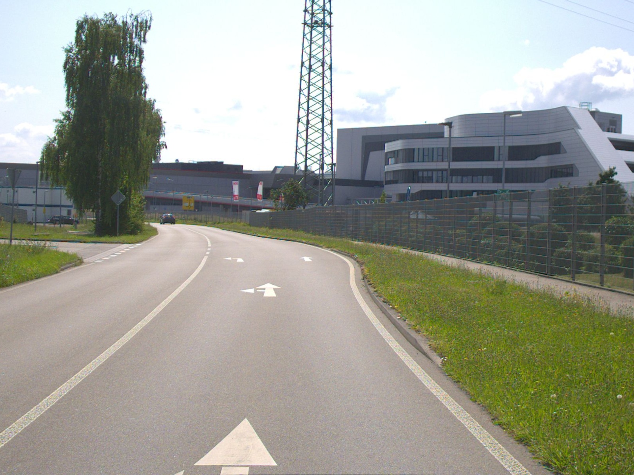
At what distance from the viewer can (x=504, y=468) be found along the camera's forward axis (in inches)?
329

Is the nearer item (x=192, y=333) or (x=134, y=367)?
(x=134, y=367)

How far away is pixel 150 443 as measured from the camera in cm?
927

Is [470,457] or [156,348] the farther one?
[156,348]

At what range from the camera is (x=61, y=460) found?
28.3 feet

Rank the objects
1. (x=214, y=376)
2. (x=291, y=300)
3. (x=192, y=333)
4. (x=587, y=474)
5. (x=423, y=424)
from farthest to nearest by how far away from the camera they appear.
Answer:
(x=291, y=300) > (x=192, y=333) > (x=214, y=376) > (x=423, y=424) > (x=587, y=474)

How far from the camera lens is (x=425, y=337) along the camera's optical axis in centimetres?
1616

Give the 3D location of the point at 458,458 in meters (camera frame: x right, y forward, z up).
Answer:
(0.91, 8.72, -1.41)

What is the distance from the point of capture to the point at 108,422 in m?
10.1

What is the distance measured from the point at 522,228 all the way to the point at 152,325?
20580 millimetres

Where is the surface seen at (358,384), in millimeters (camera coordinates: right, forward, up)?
(380, 12432, -1342)

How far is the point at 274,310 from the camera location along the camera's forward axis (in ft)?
70.0

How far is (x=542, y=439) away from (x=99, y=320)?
11.3 metres

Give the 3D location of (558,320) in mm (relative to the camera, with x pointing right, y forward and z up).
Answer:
(3202, 17991, -1092)

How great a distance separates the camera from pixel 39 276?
30.7 m

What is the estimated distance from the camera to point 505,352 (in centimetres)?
1389

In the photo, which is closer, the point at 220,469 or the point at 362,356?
the point at 220,469

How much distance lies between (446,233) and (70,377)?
4054 cm

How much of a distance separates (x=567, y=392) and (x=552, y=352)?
9.34ft

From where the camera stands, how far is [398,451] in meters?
8.92

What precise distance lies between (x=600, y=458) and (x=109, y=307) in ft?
48.4

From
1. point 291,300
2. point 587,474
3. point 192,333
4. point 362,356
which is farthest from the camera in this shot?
point 291,300

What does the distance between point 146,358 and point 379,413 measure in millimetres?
4431
